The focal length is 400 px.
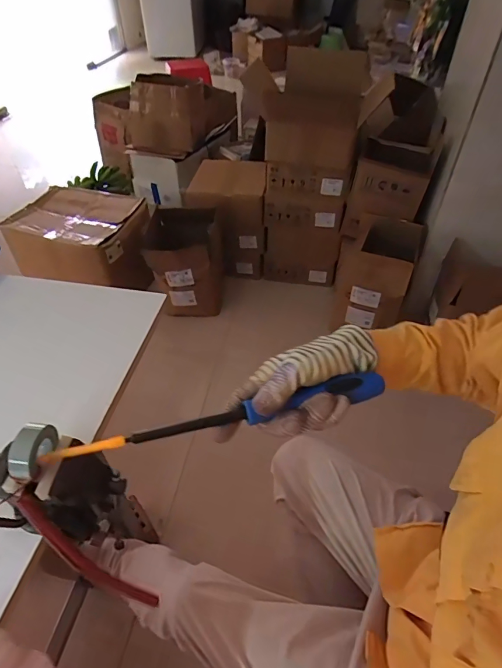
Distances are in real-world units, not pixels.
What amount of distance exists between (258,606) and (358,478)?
0.24 meters

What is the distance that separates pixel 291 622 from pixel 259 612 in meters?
0.04

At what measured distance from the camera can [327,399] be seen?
35.9 cm

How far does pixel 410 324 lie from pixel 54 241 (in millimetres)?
1372

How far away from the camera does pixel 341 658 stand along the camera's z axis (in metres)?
0.46

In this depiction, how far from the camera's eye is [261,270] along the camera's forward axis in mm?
1826

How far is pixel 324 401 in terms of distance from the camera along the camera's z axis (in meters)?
0.36

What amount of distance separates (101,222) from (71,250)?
0.698ft

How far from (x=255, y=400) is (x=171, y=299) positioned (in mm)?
1275

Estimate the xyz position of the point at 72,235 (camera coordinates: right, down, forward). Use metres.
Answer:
(-0.653, -0.359, 1.460)

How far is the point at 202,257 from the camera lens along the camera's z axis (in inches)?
56.65

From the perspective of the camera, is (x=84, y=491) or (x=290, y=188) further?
(x=290, y=188)

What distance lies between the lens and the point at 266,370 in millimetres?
378

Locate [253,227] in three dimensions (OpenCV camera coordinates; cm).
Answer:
(1.1, -45.0, 167.8)

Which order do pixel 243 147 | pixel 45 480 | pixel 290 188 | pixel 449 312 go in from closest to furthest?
1. pixel 45 480
2. pixel 449 312
3. pixel 290 188
4. pixel 243 147

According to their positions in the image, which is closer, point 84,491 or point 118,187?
point 84,491

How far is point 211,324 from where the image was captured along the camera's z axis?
5.563ft

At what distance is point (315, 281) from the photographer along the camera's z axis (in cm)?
185.5

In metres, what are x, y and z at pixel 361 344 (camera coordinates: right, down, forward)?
(0.109, 0.011, 0.392)

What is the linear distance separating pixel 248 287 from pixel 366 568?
141.9cm

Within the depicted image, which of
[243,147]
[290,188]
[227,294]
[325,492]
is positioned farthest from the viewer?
[243,147]

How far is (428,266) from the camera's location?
157.0cm

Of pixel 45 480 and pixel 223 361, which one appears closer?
pixel 45 480
